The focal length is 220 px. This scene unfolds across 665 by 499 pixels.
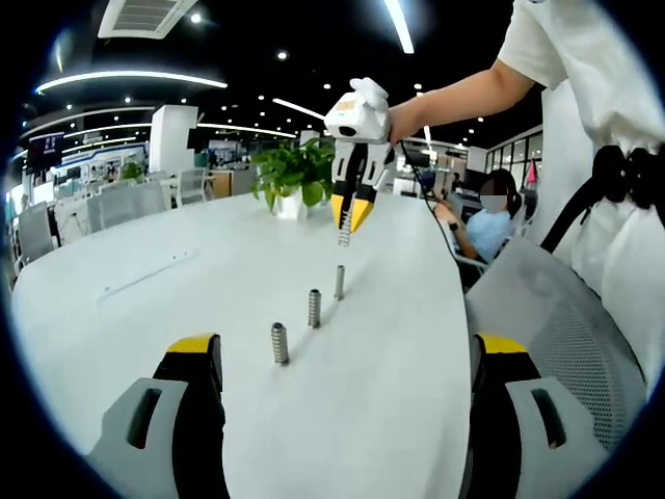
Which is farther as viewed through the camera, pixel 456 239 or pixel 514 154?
pixel 514 154

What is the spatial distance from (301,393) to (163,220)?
0.849m

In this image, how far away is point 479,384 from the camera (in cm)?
6.4

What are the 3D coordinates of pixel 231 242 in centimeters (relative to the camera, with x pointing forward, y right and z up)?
(53.0, -29.5, 0.3)

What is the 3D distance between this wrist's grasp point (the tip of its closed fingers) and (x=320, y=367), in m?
0.137

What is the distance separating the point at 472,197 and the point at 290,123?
212.84 inches

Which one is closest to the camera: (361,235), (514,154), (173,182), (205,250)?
(205,250)

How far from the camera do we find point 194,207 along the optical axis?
2.857 feet

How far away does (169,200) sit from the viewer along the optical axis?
2.233 meters

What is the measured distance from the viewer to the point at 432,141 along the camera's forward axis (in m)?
5.459

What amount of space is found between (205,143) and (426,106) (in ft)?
13.714

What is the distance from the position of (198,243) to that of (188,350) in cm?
52.9

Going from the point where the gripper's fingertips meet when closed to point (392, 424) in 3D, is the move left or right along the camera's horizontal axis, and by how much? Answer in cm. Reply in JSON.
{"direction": "right", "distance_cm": 4.3}

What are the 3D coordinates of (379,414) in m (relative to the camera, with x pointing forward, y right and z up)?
(0.166, 0.036, -0.167)

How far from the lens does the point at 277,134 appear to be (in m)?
5.880

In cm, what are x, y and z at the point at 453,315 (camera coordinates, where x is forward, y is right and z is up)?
(32.6, 18.7, -12.1)

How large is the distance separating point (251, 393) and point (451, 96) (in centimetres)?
46.1

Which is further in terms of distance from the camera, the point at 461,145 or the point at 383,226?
the point at 461,145

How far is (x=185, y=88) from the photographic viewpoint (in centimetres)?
304.0

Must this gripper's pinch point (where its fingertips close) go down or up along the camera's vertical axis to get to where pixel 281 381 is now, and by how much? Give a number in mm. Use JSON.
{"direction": "down", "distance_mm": 87}

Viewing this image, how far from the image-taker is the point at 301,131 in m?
5.965

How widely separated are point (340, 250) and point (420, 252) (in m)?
0.227

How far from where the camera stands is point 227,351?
0.709ft

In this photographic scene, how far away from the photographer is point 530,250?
10.19 inches

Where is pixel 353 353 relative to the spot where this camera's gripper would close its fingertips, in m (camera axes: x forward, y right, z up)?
(0.130, 0.010, -0.076)

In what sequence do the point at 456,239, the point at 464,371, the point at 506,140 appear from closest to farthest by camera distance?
the point at 464,371, the point at 456,239, the point at 506,140

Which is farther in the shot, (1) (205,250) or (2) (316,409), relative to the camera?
(1) (205,250)
